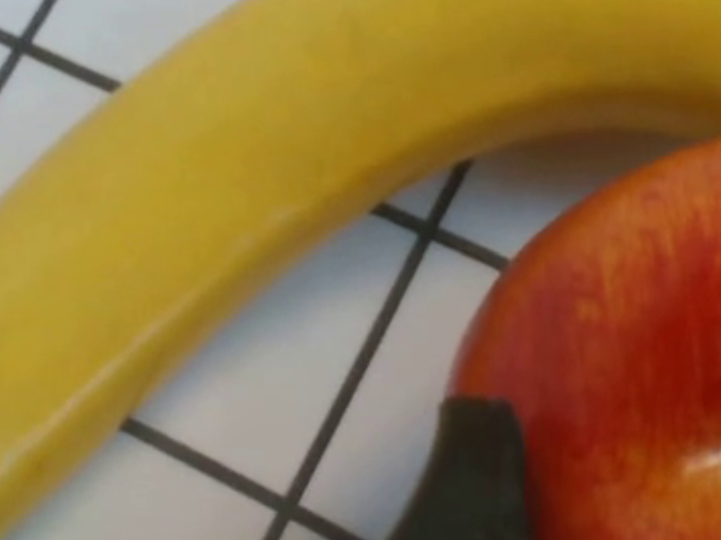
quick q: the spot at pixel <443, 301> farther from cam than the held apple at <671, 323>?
Yes.
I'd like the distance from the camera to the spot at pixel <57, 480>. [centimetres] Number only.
18.0
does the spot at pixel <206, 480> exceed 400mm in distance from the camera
No.
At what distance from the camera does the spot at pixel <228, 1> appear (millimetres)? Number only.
216
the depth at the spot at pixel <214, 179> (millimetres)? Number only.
169
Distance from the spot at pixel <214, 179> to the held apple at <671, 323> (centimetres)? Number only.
8.2
